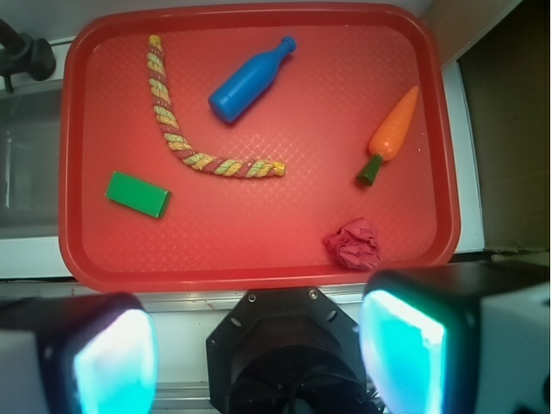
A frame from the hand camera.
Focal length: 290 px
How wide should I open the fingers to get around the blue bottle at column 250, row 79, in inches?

1.3 inches.

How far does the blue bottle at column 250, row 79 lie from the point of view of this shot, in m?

0.276 meters.

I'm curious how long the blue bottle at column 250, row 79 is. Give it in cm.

11.3 centimeters.

